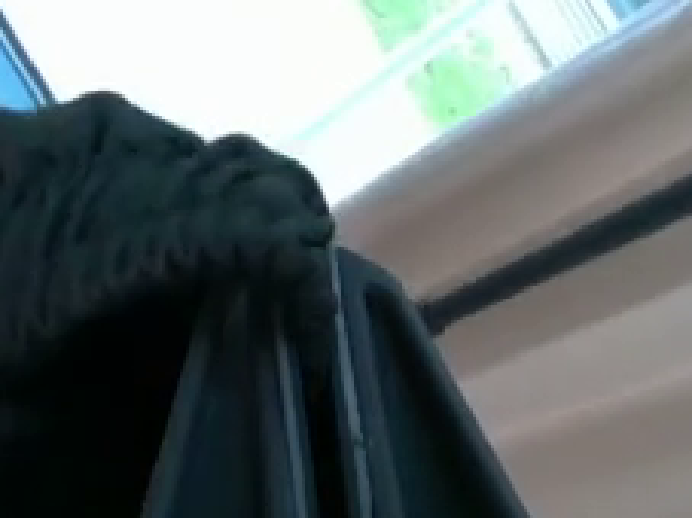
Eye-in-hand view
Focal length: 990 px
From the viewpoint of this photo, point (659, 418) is 789 millimeters away.
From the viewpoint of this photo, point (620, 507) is 838 millimeters away.
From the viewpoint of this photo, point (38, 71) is 1464 millimeters away.
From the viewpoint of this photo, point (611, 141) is 741 millimeters away.
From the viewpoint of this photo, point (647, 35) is 725 millimeters away.
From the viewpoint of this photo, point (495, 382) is 847 millimeters away.
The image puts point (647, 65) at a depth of 715 millimeters.
